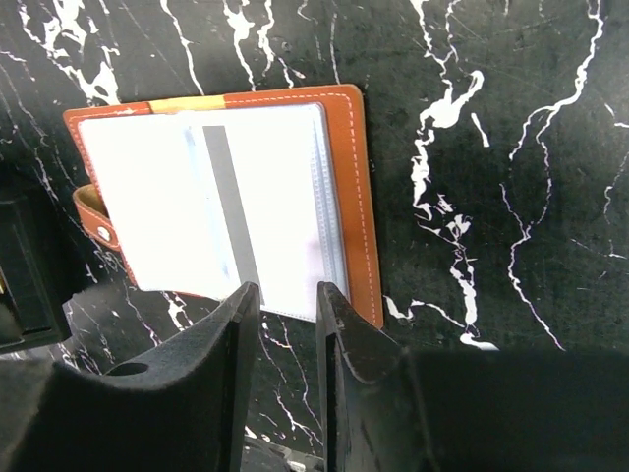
1. Estimate the distance between the camera and the spot at (x=594, y=158).
0.121 m
2. i need the depth for the spot at (x=58, y=265)
0.290 m
3. What's the length of the vector from the spot at (x=588, y=258) to the spot at (x=594, y=158)?
0.032 m
